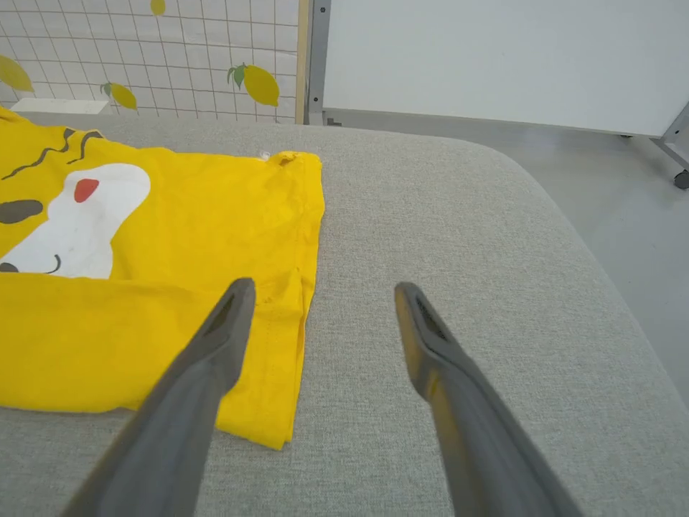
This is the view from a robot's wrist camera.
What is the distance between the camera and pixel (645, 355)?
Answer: 267mm
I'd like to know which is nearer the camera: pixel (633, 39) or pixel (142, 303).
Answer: Pixel (142, 303)
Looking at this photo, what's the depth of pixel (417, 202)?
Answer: 329mm
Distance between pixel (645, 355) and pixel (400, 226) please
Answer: 197mm
